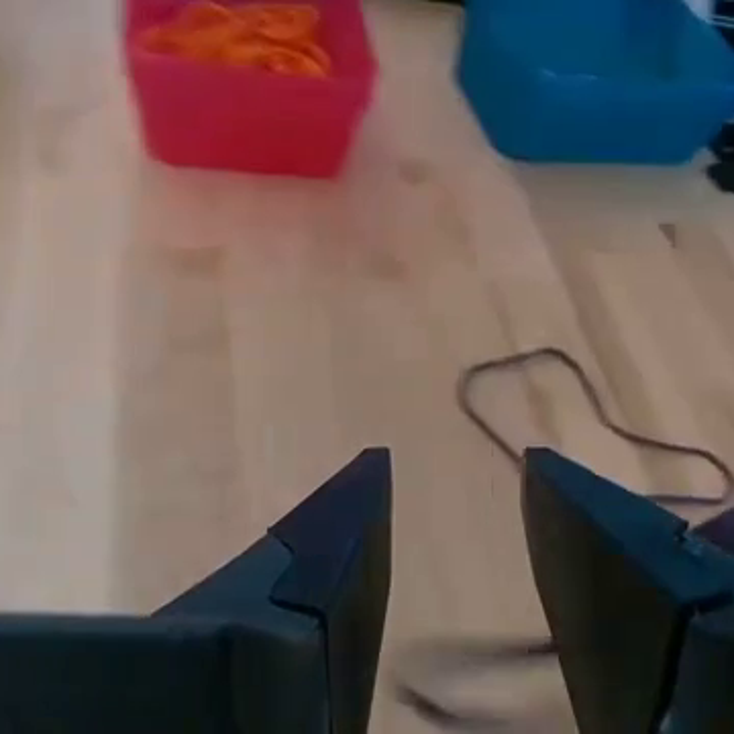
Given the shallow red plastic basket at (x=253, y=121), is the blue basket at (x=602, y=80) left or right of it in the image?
right
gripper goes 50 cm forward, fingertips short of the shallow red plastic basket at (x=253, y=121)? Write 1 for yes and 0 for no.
0
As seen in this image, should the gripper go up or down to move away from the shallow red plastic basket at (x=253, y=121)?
down
